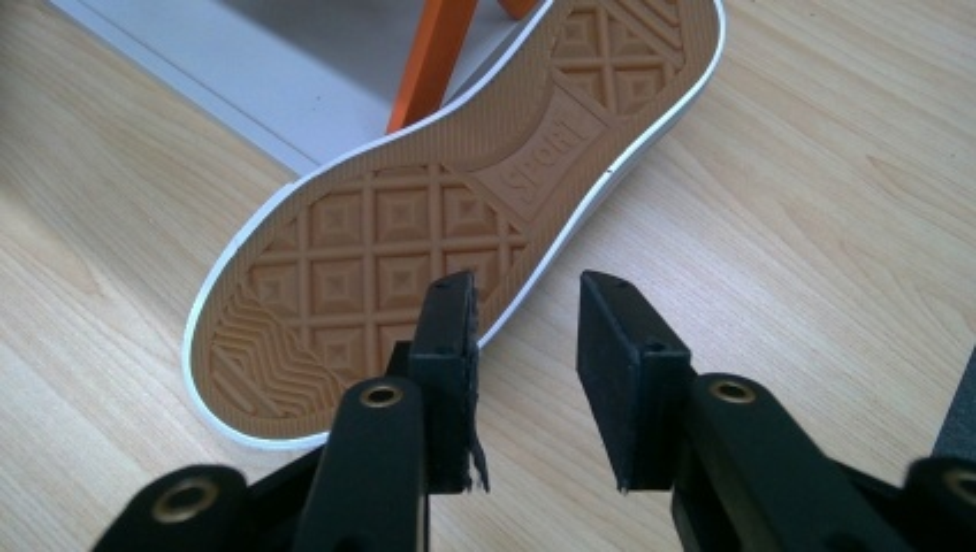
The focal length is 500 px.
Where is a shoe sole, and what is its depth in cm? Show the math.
Pixel: (468, 194)
Edge pixels: (406, 129), (524, 296)
Size in pixels = sqrt((524 - 406)^2 + (296 - 129)^2) = 204 px
Physical size: about 7.4 cm
Distance from the camera = focal length * physical size / size in pixels = 500 * 7.4 / 204 = 18.1 cm
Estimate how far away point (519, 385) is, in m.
0.218
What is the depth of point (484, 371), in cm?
21.9
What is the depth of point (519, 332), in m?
0.225
